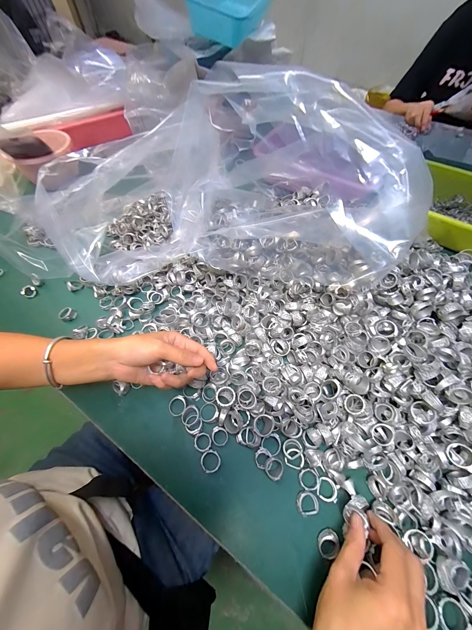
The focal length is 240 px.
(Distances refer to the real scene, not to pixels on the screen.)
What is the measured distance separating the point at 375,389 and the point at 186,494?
0.270 m

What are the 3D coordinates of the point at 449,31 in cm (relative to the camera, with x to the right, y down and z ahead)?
(64.4, -85.3, 71.0)

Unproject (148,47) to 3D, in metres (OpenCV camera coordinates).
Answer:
(-0.245, -0.752, 0.663)

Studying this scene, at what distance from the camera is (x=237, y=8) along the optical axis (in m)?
0.599

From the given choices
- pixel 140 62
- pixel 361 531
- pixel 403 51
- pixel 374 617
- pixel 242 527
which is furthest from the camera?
pixel 403 51

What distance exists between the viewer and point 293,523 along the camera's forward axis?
27.1 centimetres

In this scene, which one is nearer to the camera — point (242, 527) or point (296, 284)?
point (242, 527)

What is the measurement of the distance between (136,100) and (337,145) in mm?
514

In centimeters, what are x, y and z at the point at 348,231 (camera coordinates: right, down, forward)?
(16.8, -12.4, 35.2)

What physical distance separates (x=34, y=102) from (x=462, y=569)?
50.32 inches

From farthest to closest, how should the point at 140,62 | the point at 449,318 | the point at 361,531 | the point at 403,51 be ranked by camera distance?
the point at 403,51, the point at 140,62, the point at 449,318, the point at 361,531

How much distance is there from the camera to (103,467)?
1.250ft

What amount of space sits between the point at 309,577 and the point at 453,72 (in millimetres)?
1309

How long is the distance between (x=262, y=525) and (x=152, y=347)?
244 millimetres

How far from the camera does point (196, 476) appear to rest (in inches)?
11.64

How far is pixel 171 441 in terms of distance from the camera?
12.37 inches

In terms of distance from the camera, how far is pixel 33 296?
0.435 meters

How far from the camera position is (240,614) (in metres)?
0.711

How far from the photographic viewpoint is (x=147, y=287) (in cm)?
44.3

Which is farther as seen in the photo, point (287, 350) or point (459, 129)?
point (459, 129)

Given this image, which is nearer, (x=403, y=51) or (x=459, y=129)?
(x=459, y=129)

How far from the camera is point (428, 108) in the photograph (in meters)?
0.697
